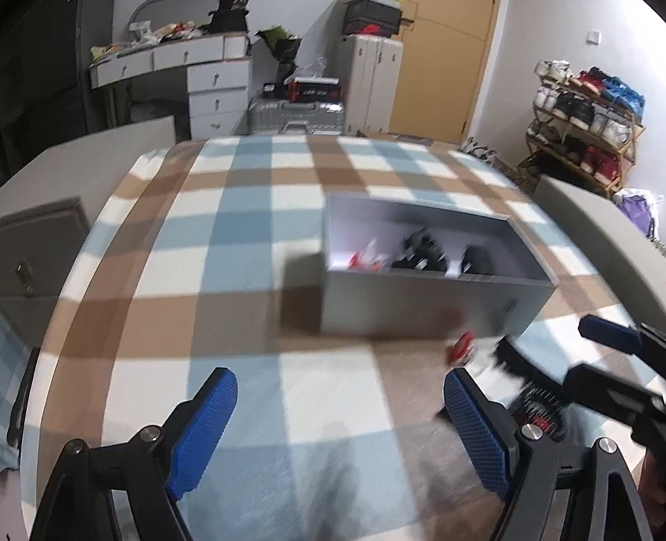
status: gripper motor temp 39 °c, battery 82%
Query: What's the straight distance from the checked cloth at pixel (243, 254) over to the point at (539, 447) (cm)? Tell me briefly.
Result: Close to 26.1 cm.
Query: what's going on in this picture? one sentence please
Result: a gripper with blue pads is reaching over a table with a checked cloth, where a grey box holds a few dark and red items and more things lie beside it, with a shoe rack and drawers in the background.
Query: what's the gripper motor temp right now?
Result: the gripper motor is at 39 °c.
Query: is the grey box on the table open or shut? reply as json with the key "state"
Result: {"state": "open"}
